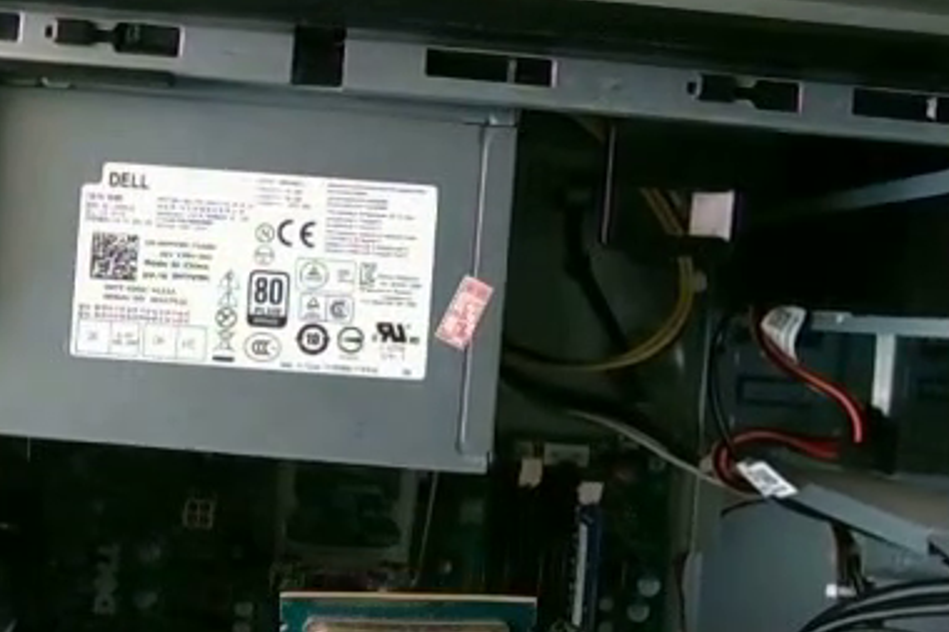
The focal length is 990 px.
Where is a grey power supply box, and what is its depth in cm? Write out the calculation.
Pixel: (201, 268)
Endpoints: (170, 445), (201, 87)
Apparent size = sqrt((201 - 170)^2 + (445 - 87)^2) = 359 px
Real size ≈ 7.8 cm
Distance from the camera = focal length * real size / apparent size = 990 * 7.8 / 359 = 21.5 cm
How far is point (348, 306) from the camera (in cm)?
21.6
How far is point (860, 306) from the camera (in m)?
0.28
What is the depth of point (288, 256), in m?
0.22
